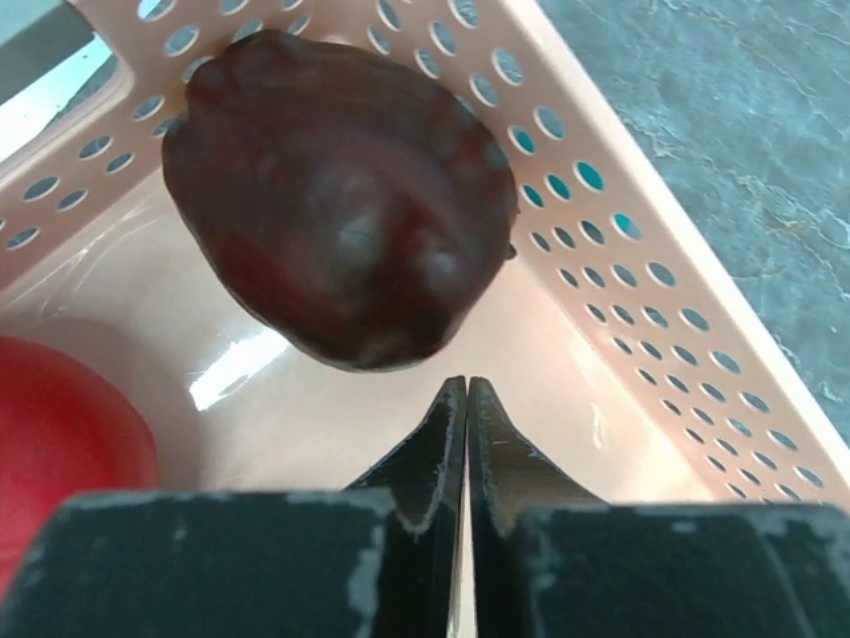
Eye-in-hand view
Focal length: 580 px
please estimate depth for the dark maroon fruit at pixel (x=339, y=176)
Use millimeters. 109 mm
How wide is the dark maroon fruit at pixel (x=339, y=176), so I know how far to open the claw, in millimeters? 77 mm
